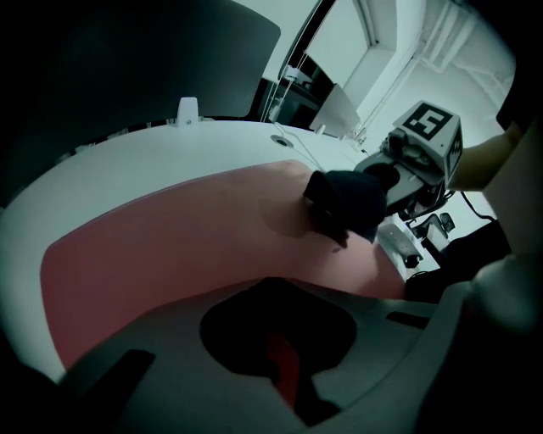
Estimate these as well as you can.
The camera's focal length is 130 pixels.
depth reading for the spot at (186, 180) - 0.132 metres
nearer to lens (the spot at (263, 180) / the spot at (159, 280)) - the spot at (159, 280)
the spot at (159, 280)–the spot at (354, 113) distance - 1.156 metres
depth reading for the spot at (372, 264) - 0.174 metres
